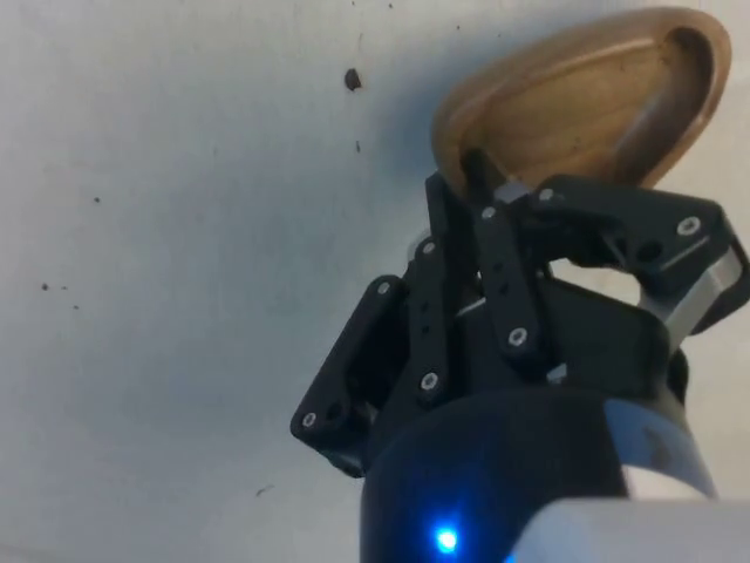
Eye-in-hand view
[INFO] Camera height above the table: 26.1 cm
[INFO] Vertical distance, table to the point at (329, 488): 0.0 cm
